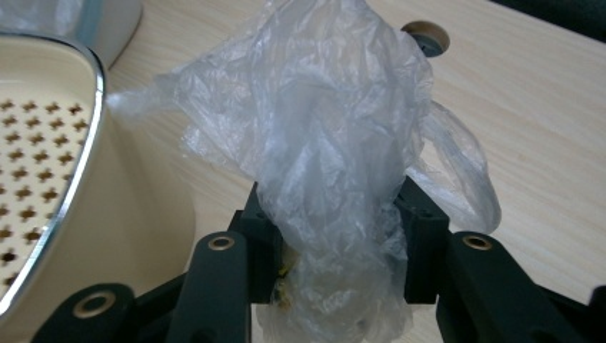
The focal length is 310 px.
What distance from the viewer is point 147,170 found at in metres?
0.169

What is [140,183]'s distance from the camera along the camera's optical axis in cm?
16.1

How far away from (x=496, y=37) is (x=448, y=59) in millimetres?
59

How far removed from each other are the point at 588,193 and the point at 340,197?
0.264m

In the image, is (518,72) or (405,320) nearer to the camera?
(405,320)

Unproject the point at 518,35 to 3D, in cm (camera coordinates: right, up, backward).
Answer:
(21.3, 13.5, -30.4)

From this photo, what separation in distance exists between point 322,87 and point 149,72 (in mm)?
272

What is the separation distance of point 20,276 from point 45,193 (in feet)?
0.173

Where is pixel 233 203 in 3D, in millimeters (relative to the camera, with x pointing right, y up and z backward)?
(-54, -25, -243)

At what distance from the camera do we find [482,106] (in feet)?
0.892

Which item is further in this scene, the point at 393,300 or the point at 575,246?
the point at 575,246

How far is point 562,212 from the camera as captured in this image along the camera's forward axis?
23.2cm

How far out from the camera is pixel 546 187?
240mm

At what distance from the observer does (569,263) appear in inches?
8.57

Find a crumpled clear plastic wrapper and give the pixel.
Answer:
[336,143]

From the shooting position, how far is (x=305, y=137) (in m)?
0.082

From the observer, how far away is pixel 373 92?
87 millimetres

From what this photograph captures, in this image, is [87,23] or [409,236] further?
[87,23]
